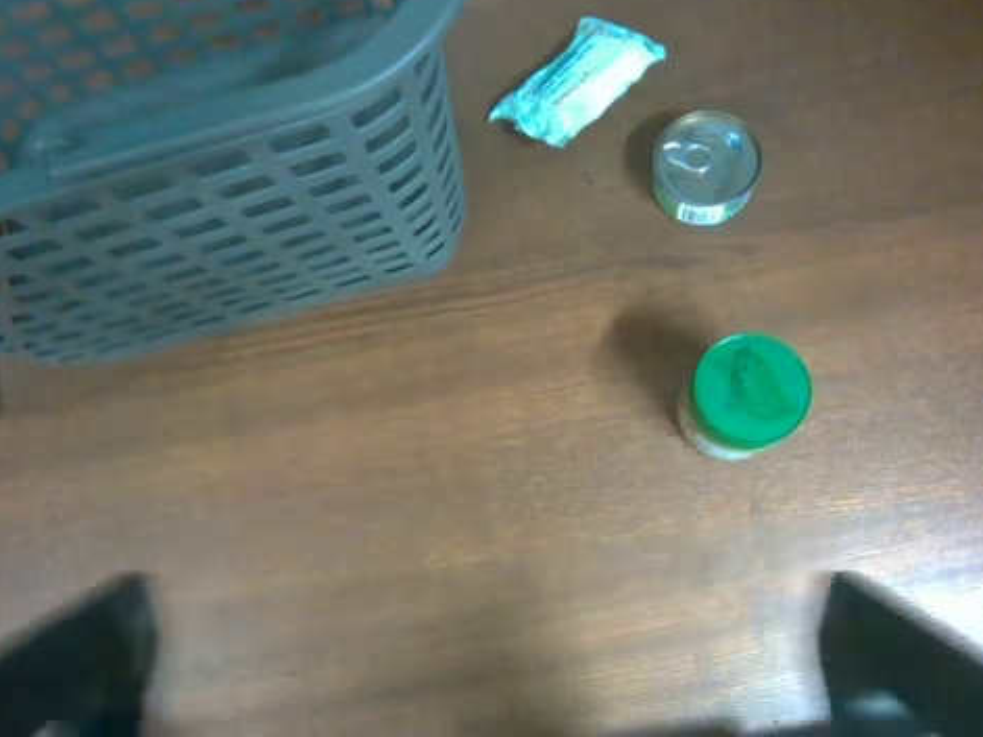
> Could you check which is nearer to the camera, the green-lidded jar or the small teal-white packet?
the green-lidded jar
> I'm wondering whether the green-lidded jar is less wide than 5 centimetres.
no
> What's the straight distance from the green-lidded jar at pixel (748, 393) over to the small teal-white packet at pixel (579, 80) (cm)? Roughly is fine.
27 centimetres
